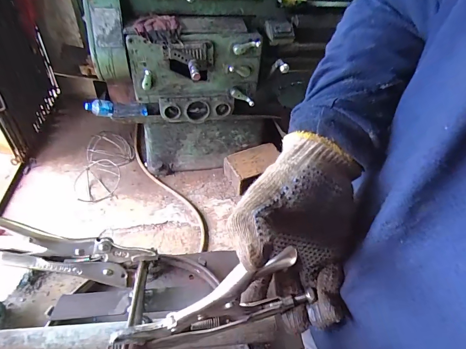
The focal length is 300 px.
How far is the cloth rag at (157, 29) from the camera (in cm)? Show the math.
Edge pixels: (133, 27), (180, 27)
Physical size: about 18.9 cm
Apparent size = 180 - 133 = 47 px
Depth = focal length * physical size / apparent size = 300 * 18.9 / 47 = 120.6 cm
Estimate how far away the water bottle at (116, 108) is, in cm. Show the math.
Edge pixels: (83, 106), (147, 113)
Physical size: about 30.4 cm
Apparent size = sqrt((147 - 83)^2 + (113 - 106)^2) = 64 px
Depth = focal length * physical size / apparent size = 300 * 30.4 / 64 = 142.5 cm
